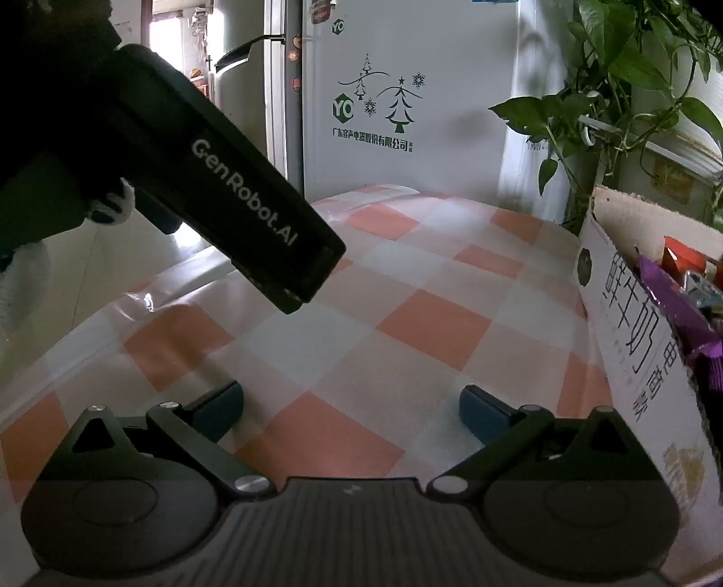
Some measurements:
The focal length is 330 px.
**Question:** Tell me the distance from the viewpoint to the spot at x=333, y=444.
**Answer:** ~13.3 centimetres

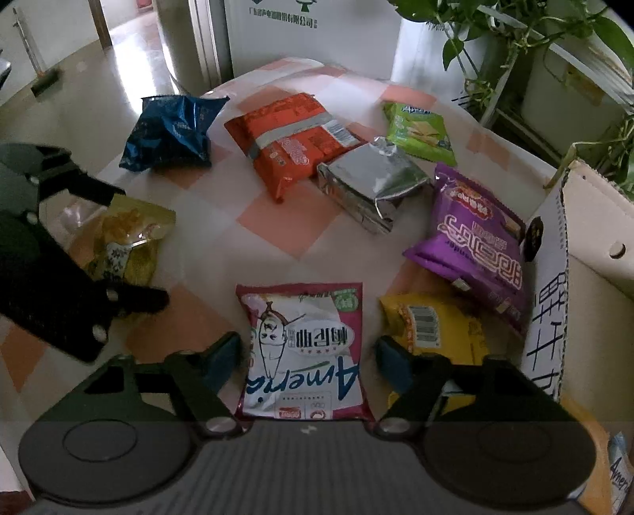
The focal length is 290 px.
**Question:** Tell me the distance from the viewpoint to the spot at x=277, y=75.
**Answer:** ~30.8 centimetres

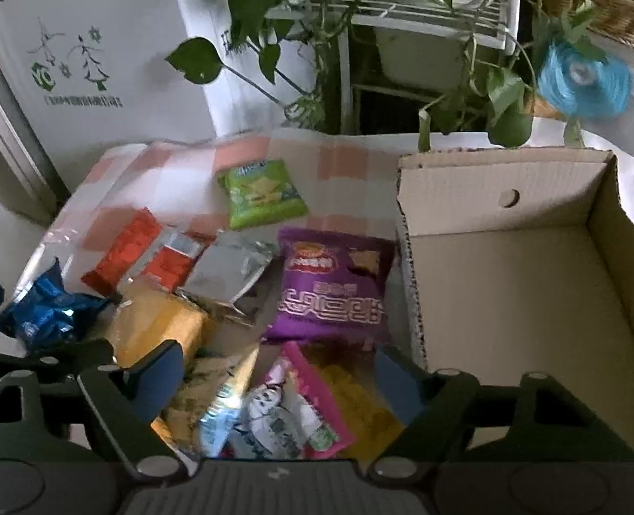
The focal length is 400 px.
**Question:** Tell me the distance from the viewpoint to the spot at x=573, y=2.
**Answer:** ~27.9 centimetres

